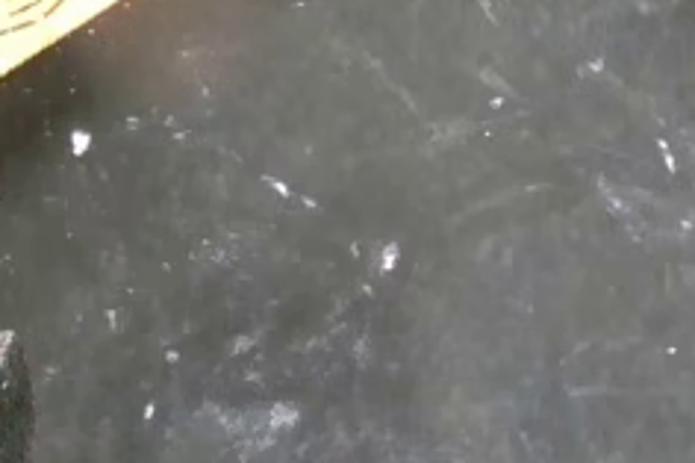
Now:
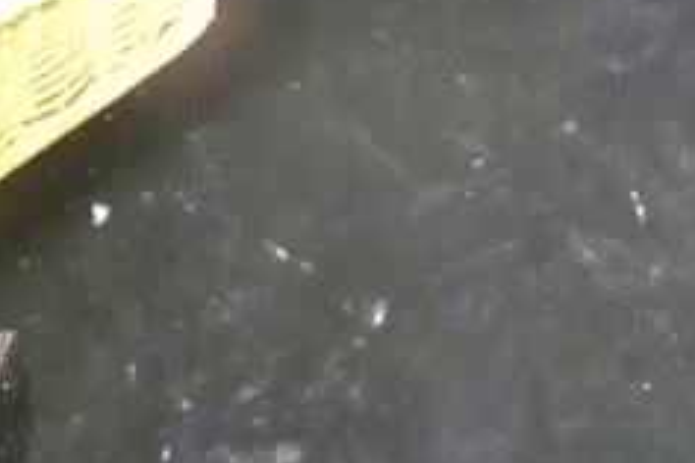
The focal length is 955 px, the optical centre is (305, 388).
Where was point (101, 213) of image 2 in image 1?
[81, 142]
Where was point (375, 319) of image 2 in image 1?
[384, 265]
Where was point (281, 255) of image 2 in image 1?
[281, 190]
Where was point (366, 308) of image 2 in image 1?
[375, 251]
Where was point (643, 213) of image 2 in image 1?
[672, 164]
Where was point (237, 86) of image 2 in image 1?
[235, 2]
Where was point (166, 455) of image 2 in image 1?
[149, 412]
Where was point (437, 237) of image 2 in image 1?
[451, 180]
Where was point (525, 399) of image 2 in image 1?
[541, 362]
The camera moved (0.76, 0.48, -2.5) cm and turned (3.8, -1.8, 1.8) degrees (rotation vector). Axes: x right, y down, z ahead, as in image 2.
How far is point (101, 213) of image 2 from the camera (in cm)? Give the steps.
Match in image 1: (81, 142)
Lens distortion: small
With the camera's turn undone = (81, 142) rotated by (-3.8, 1.8, -1.8) degrees = (109, 216)
Parallax in x = 109 - 101 = 8 px, too small to triangulate
Depth by eye: about 29.2 cm
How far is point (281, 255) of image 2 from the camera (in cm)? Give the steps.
Match in image 1: (281, 190)
Lens distortion: small
With the camera's turn undone = (281, 190) rotated by (-3.8, 1.8, -1.8) degrees = (306, 256)
Parallax in x = 306 - 281 = 25 px
Pixels from centre = 306 - 305 = 1 px
Depth = (focal length * move right - pixels from centre * move ahead) / parallax = (955 * 0.76 - 1 * (-2.5)) / 25 = (725.8 - (-2.5)) / 25 = 728.3 / 25 = 29.1 cm
